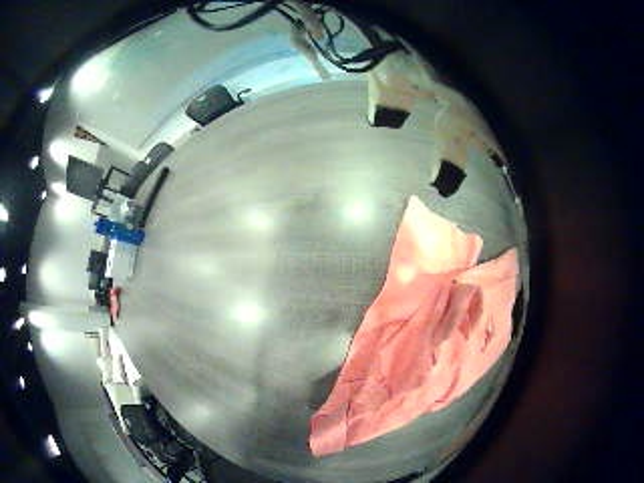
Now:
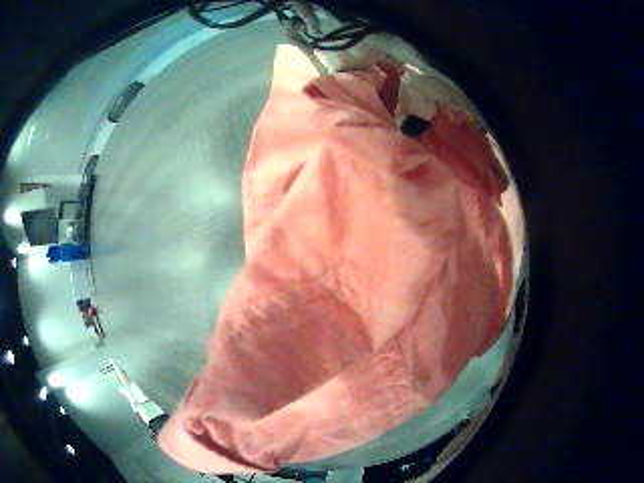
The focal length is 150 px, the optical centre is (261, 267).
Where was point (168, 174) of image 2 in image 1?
[299, 260]
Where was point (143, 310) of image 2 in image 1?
[223, 341]
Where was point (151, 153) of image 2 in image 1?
[277, 222]
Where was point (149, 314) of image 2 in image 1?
[232, 347]
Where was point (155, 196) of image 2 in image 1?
[281, 269]
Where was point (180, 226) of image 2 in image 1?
[303, 308]
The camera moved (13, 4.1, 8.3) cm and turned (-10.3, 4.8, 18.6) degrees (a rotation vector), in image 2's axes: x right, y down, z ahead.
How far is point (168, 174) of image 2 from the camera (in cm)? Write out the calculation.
In image 1: (299, 260)
Lens distortion: too large to triangulate
Estimated depth ~ 13.4 cm
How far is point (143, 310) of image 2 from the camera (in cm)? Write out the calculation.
In image 1: (223, 341)
Lens distortion: too large to triangulate
Estimated depth ~ 19.0 cm
